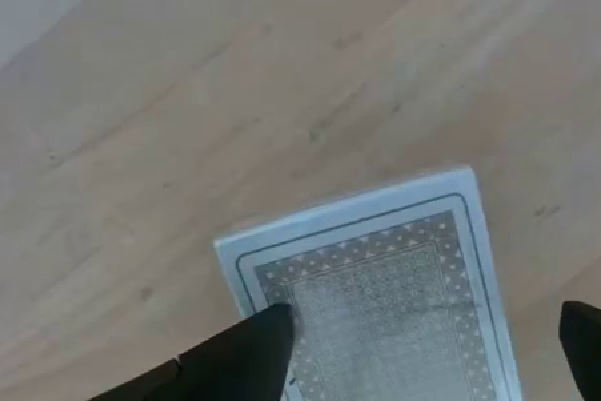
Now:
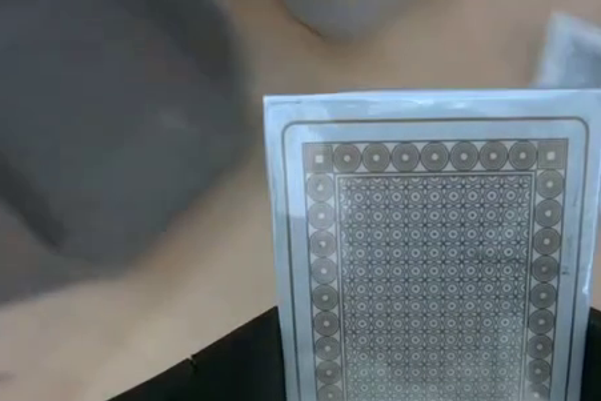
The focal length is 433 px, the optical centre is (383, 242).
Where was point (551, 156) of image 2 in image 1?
moved
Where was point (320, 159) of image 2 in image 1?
moved
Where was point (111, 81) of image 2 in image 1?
out of view
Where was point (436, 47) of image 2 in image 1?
out of view
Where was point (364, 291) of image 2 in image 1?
moved
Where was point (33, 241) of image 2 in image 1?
out of view
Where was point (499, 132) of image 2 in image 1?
moved
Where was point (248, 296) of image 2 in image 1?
out of view
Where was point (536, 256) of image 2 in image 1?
moved
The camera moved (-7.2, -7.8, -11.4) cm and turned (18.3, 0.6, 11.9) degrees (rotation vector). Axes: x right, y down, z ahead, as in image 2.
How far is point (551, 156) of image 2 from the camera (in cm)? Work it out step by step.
In image 1: it moved, so can't triangulate
Depth by eye ≈ 8.0 cm
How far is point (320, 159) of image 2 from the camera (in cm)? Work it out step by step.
In image 1: it moved, so can't triangulate
Depth by eye ≈ 8.2 cm
